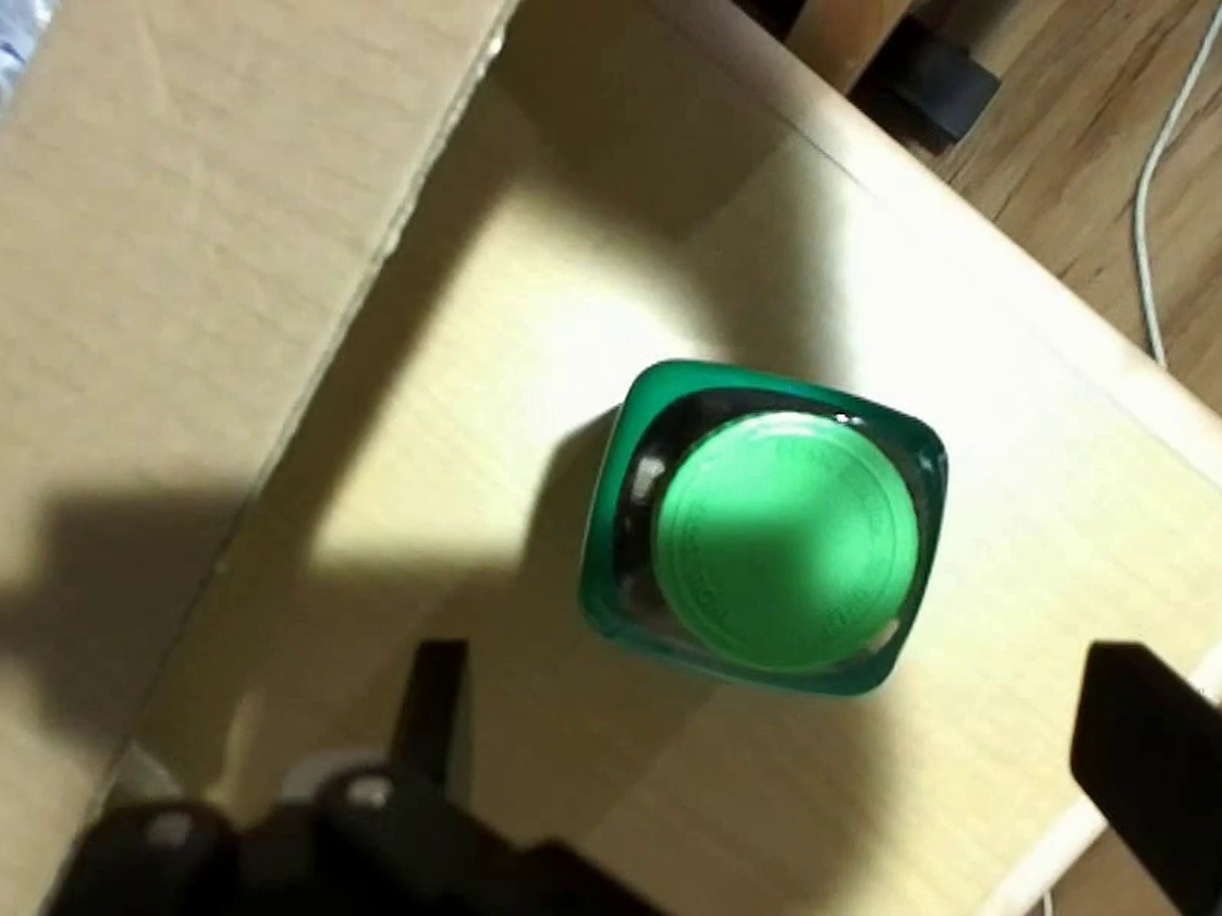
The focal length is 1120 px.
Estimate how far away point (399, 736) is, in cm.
12.7
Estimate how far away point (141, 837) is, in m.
0.104
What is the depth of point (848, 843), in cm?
45.8
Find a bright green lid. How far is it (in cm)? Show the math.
Position in the image: (786, 529)
Endpoints: (655, 542), (918, 542)
Size in the image = 918 - 655 = 263 px
True size ≈ 5.7 cm
Distance = focal length × true size / size in the image = 1120 × 5.7 / 263 = 24.3 cm
